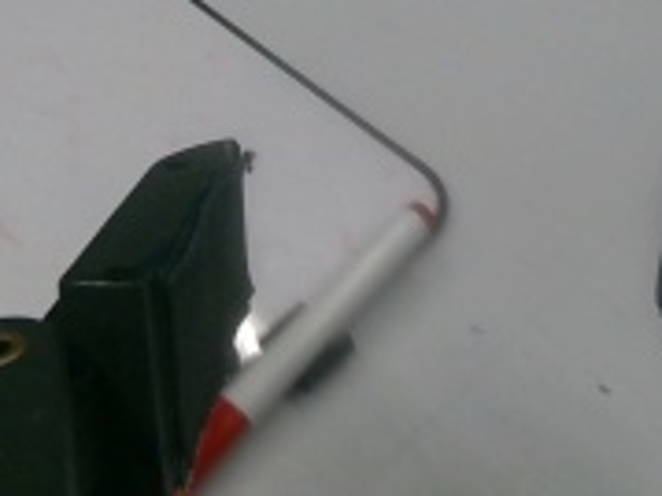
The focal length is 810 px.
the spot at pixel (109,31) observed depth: 27.8 centimetres.
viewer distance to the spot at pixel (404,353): 21.2 centimetres.
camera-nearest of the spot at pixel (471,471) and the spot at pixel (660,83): The spot at pixel (471,471).
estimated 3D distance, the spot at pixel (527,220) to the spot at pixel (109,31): 15.6 centimetres.
